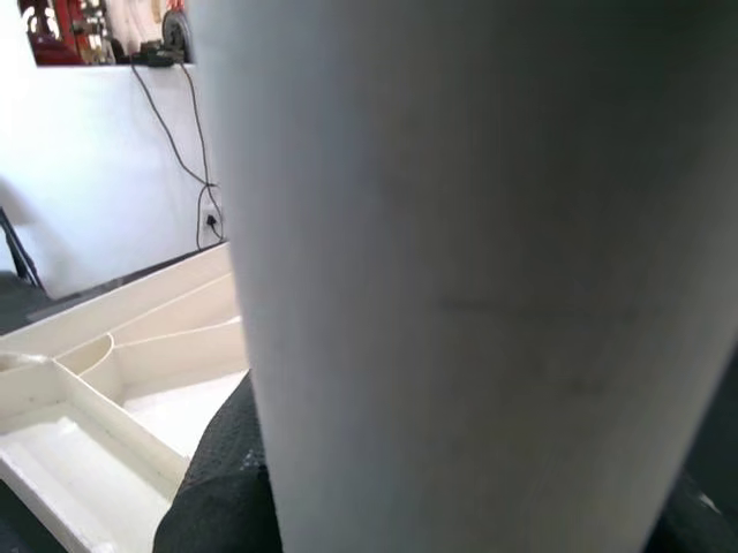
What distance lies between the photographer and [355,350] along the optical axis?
0.051 m

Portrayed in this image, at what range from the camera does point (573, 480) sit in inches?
2.17

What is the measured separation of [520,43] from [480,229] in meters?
0.016

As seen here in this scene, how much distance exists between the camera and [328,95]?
0.042 meters

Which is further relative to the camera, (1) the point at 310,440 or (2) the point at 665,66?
(1) the point at 310,440

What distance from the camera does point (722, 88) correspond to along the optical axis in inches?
1.52

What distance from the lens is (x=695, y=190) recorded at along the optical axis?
4.2 centimetres

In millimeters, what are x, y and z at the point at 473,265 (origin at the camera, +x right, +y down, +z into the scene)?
(10, -1, 45)

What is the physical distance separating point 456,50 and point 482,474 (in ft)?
0.149

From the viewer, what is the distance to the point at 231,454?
0.062 metres

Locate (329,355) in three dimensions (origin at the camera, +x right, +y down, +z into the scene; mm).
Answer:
(-4, 9, 52)

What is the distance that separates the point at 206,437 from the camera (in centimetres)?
6.5

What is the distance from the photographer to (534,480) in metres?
0.055

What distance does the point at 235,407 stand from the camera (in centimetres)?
6.9

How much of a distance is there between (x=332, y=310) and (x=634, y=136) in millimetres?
33

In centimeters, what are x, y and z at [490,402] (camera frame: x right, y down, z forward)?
(1.3, 1.4, 5.0)

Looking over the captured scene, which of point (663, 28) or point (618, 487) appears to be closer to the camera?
point (663, 28)

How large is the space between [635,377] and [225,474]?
5.0 cm
